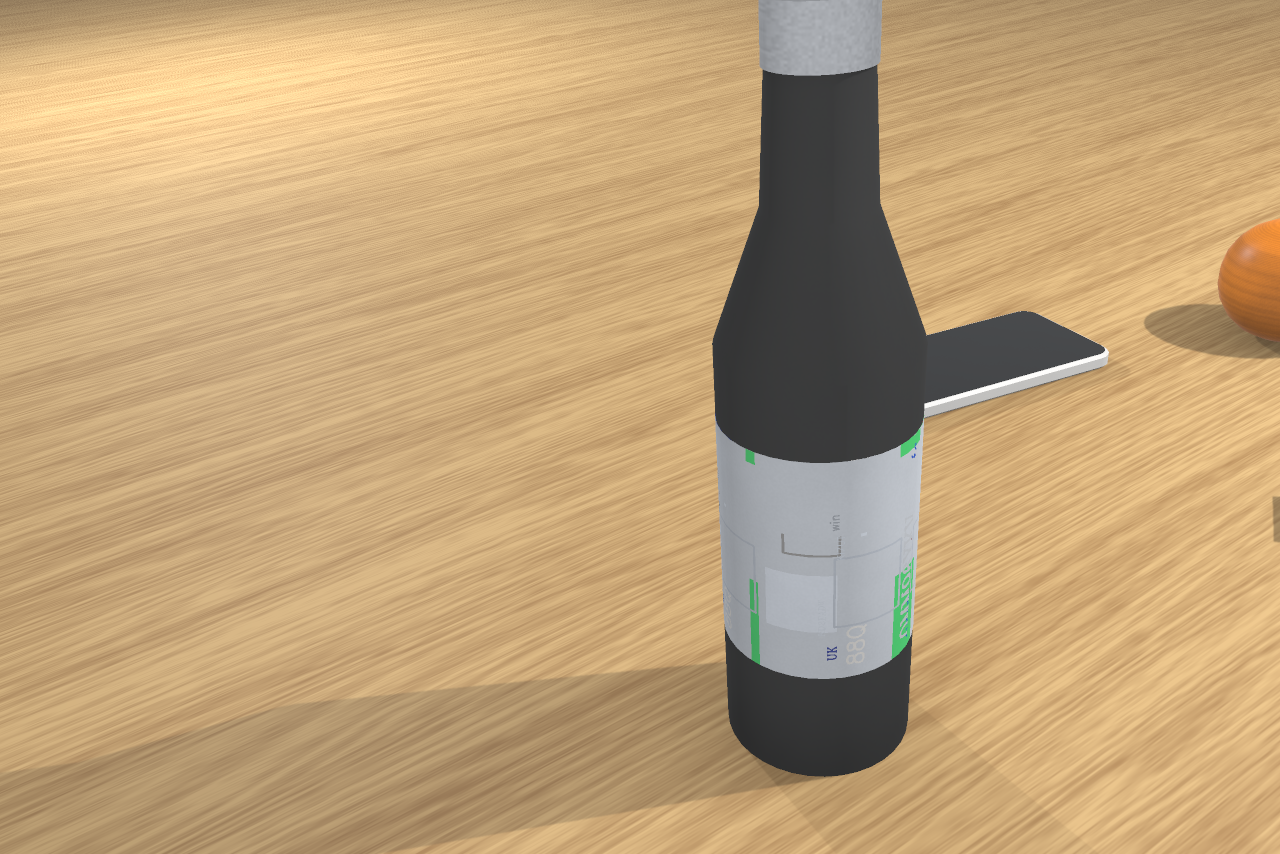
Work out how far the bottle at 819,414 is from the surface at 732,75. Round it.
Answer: 106 centimeters.
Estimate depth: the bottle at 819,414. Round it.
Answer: 30 centimeters.
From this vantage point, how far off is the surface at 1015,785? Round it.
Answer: 36 centimeters.
